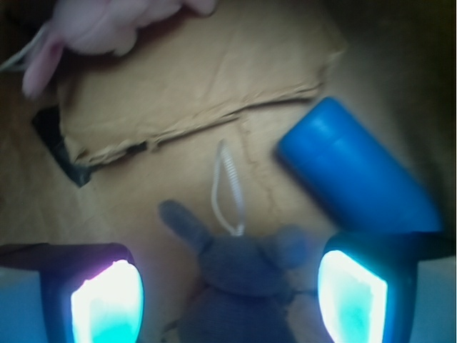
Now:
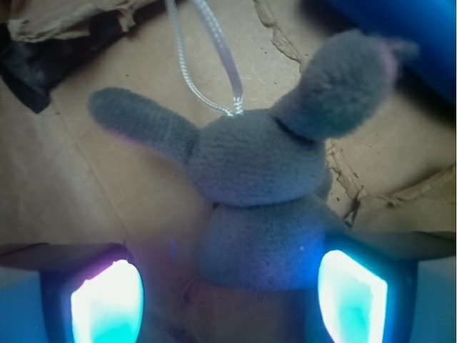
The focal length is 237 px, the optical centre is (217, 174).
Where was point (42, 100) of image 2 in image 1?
[84, 179]
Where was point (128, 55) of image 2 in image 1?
[150, 162]
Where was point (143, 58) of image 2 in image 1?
[160, 166]
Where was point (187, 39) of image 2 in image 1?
[193, 160]
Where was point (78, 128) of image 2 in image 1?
[108, 205]
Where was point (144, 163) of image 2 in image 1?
[149, 237]
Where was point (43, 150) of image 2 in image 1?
[80, 213]
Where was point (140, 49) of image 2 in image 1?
[159, 160]
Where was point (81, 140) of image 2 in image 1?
[108, 213]
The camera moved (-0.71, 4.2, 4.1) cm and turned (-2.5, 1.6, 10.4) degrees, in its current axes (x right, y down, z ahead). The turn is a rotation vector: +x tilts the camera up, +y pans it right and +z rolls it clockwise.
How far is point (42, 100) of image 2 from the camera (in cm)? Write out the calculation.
In image 1: (84, 179)
Lens distortion: too large to triangulate
Depth ≈ 9.2 cm
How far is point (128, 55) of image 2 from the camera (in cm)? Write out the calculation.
In image 1: (150, 162)
Lens distortion: small
Corrected for the turn = (150, 162) rotated by (2.5, -1.6, -10.4) degrees = (141, 165)
Shift in y = 165 − 55 = 110 px
Pixels from centre = 165 − 174 = -9 px
Depth = (focal length × move down − pixels from centre × move ahead) ÷ shift = (237 × 4.2 − (-9) × 4.1) ÷ 110 = (995.4 − (-36.9)) ÷ 110 = 1032.3 ÷ 110 = 9.4 cm
